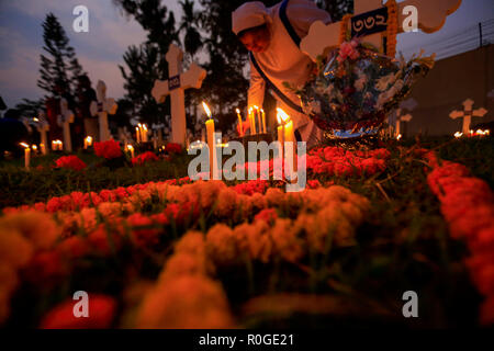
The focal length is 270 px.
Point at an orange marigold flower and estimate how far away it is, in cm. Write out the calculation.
Pixel: (186, 305)
Edges: (141, 308), (227, 303)
Size in the image = √((227 - 141)² + (308 - 303)²) = 86 px
True size ≈ 6.4 cm
Depth = focal length · true size / size in the image = 270 · 6.4 / 86 = 20.1 cm
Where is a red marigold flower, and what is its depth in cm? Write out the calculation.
Pixel: (91, 321)
Edges: (41, 323), (115, 308)
Size in the image = √((115 - 41)² + (323 - 308)²) = 76 px
True size ≈ 5.7 cm
Depth = focal length · true size / size in the image = 270 · 5.7 / 76 = 20.2 cm
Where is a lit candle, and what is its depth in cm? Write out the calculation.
Pixel: (211, 142)
Edges: (204, 102), (213, 178)
Size in the image = √((213 - 204)² + (178 - 102)²) = 77 px
True size ≈ 15.2 cm
Depth = focal length · true size / size in the image = 270 · 15.2 / 77 = 53.3 cm
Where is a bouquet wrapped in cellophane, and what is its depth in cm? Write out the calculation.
Pixel: (358, 89)
Edges: (304, 111), (433, 57)
Size in the image = √((433 - 304)² + (111 - 57)²) = 140 px
True size ≈ 32.7 cm
Depth = focal length · true size / size in the image = 270 · 32.7 / 140 = 63.1 cm
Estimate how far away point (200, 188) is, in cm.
35.5
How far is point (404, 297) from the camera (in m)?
0.224
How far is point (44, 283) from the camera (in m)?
0.217
